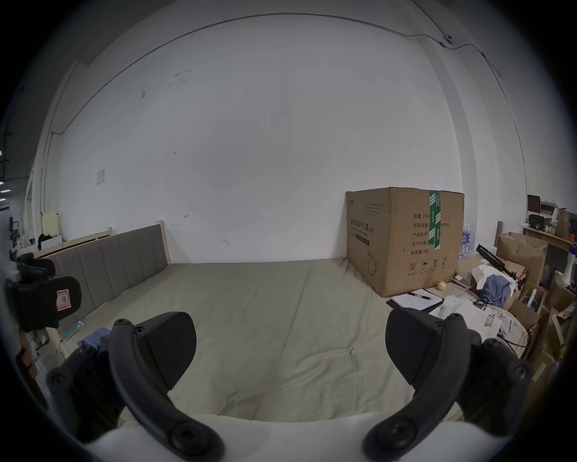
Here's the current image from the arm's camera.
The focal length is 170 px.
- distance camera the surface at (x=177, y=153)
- approximately 1124 millimeters
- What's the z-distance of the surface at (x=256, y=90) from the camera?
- approximately 1047 millimeters
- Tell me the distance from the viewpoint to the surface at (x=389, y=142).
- approximately 1120 millimeters
